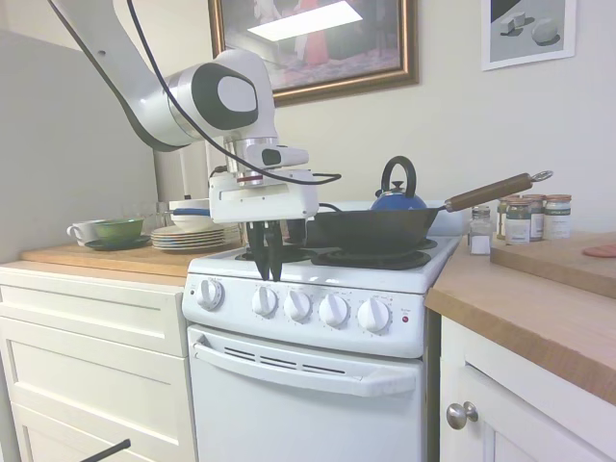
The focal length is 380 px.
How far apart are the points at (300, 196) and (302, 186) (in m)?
0.01
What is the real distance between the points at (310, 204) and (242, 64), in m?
0.22
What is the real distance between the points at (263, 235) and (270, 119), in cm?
17.9
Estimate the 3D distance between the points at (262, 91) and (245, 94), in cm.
5.8
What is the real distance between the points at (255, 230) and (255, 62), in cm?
25.3
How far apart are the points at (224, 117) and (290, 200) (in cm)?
14.7
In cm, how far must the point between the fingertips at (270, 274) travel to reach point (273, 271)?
1.6
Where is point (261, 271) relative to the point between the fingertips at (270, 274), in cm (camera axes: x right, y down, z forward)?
-1.5, -0.5, -0.5
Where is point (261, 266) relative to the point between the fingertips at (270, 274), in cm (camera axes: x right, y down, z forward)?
-1.5, -1.5, -0.7
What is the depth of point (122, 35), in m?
0.50
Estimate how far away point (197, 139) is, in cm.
52.9
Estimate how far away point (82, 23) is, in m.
0.45
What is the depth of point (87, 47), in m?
0.47
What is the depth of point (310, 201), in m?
0.55
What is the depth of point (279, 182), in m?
0.57
